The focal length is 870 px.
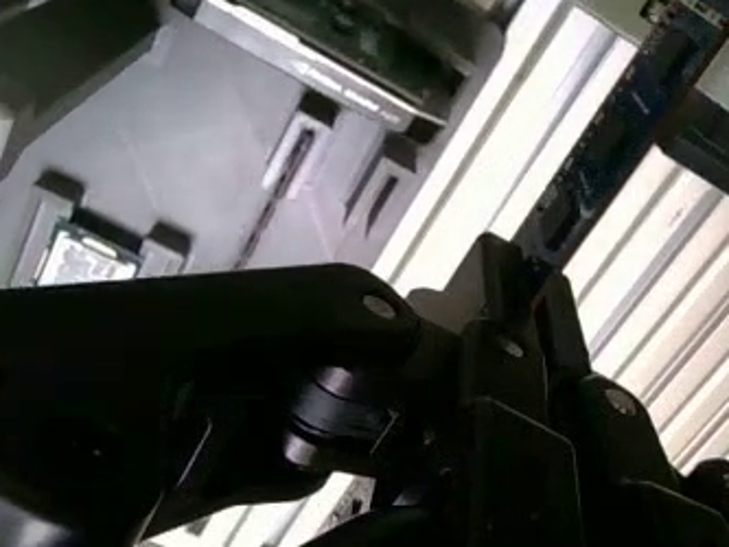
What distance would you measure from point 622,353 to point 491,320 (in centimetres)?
29.1

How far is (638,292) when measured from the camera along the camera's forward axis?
1.253 ft

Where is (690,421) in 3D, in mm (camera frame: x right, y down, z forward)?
(162, 73, 411)

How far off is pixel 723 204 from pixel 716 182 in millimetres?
155

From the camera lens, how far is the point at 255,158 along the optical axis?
1.186 feet

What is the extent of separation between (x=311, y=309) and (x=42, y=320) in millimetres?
32

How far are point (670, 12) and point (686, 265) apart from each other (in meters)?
0.26

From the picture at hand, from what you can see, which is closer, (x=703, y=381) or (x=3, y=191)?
(x=3, y=191)

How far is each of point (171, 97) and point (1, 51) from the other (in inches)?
4.25

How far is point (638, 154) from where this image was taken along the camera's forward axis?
134mm

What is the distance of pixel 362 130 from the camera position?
352 mm

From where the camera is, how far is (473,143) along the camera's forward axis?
1.170 ft

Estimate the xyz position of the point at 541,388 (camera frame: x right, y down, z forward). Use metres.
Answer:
(0.024, 0.015, 0.113)

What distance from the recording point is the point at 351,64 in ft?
0.88

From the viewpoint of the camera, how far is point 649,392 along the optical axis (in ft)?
1.33

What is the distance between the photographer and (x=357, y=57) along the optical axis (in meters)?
0.27

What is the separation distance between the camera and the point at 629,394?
0.12 metres

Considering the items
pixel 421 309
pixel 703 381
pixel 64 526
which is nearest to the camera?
pixel 64 526

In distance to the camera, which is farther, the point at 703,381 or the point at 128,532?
the point at 703,381

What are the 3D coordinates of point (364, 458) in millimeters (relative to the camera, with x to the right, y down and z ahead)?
(0, 23, 108)

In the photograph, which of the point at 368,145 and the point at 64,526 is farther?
the point at 368,145

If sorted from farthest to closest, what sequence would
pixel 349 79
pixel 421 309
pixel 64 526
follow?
pixel 349 79, pixel 421 309, pixel 64 526

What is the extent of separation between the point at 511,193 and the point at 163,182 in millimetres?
144
